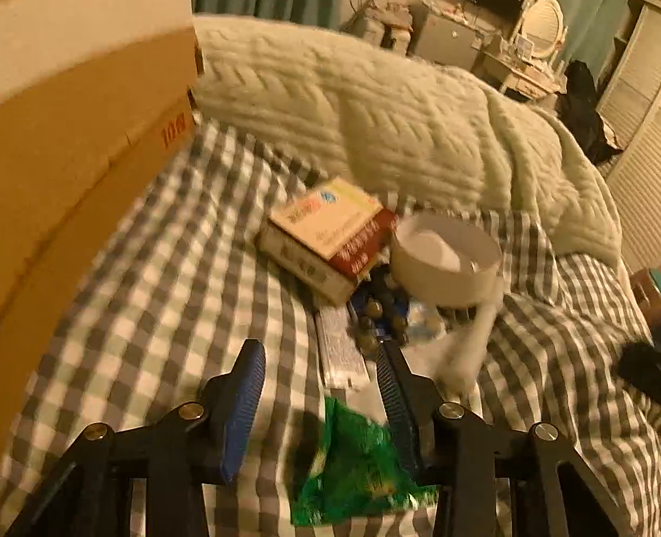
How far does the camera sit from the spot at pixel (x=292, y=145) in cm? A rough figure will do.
28 centimeters.
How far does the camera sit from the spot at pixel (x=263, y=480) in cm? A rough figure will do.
12 centimeters.
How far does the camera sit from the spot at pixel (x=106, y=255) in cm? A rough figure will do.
15 centimeters.
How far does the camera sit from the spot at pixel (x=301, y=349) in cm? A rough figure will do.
18 centimeters.
